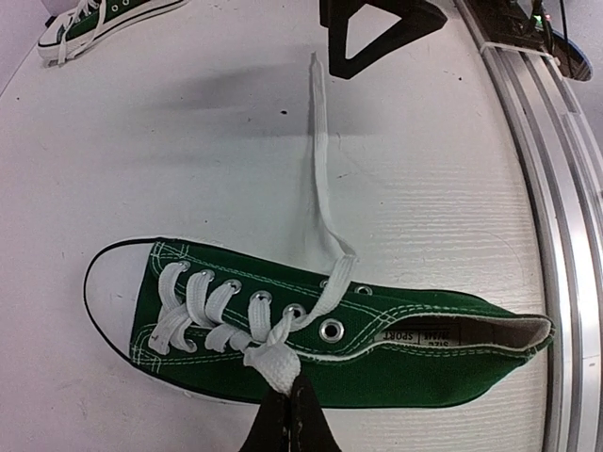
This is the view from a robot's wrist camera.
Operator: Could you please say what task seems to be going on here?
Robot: Lacing or tying a shoe
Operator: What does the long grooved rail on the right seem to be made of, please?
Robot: It seems to be made of silvery metal, probably aluminium.
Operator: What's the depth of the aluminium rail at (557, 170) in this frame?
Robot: Its depth is about 19.1cm.
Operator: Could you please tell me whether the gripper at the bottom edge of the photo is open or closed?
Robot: Closed, or nearly so
